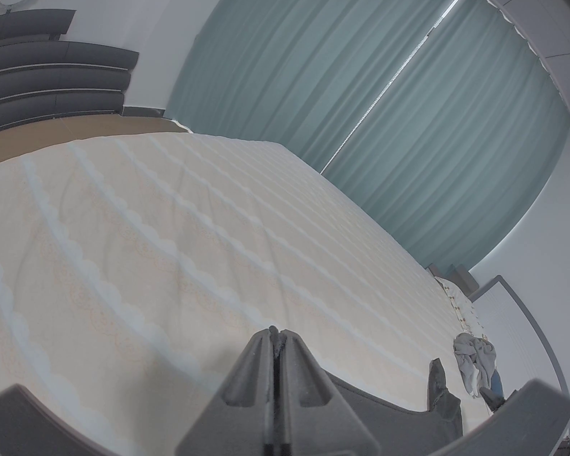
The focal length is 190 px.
Is pixel (240, 155) nearer than 74cm to the camera or not? Answer yes or no.
Yes

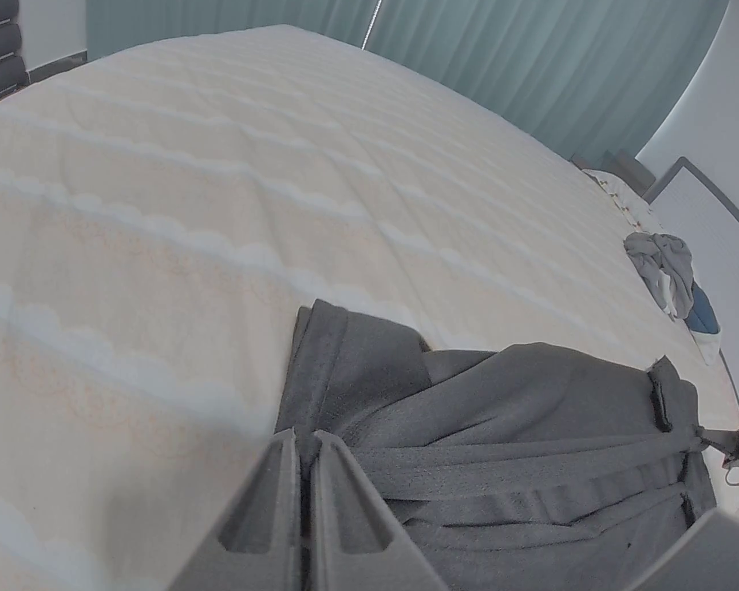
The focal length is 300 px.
Is pixel (205, 100) nearer than 10cm to the camera or not? Answer yes or no.
No

